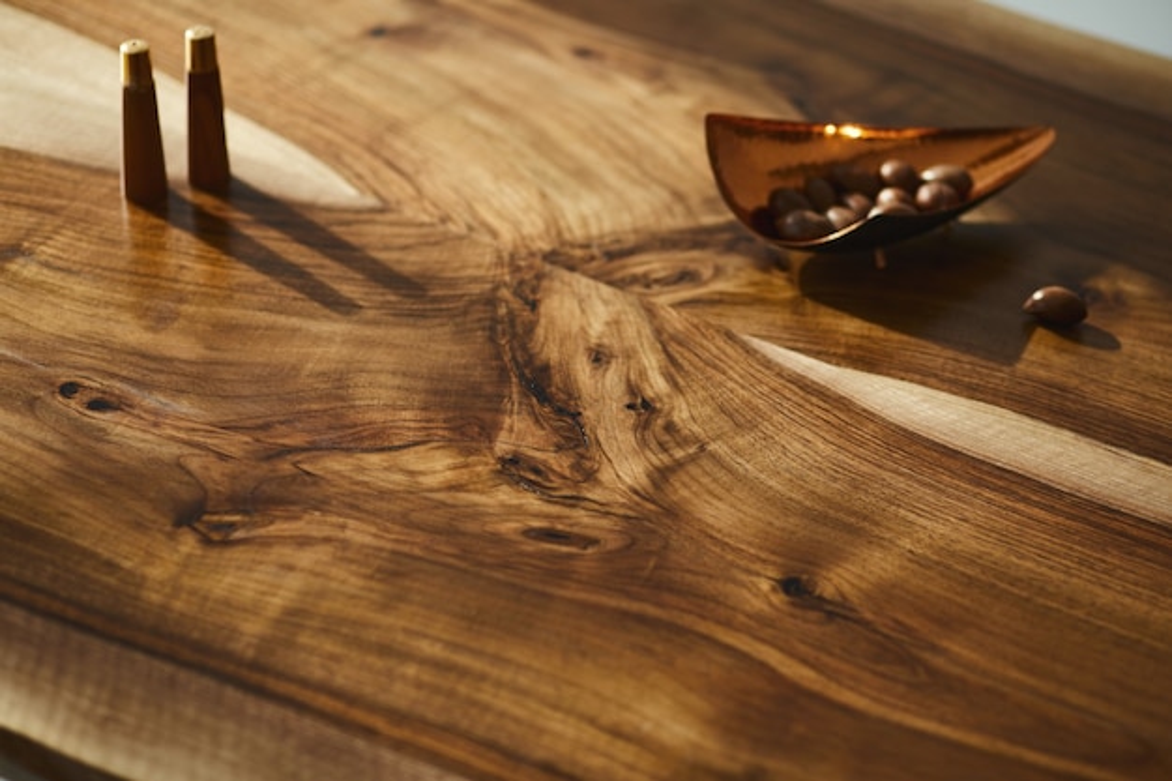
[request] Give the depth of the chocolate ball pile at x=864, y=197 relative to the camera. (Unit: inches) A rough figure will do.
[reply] Approx. 59in.
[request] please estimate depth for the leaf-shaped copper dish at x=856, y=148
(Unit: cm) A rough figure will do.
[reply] Approx. 156cm.
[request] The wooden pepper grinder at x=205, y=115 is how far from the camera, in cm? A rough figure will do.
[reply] Approx. 148cm.
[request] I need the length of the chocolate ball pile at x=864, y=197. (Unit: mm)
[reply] Approx. 140mm.
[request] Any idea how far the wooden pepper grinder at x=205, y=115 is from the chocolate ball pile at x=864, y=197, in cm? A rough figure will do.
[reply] Approx. 45cm.
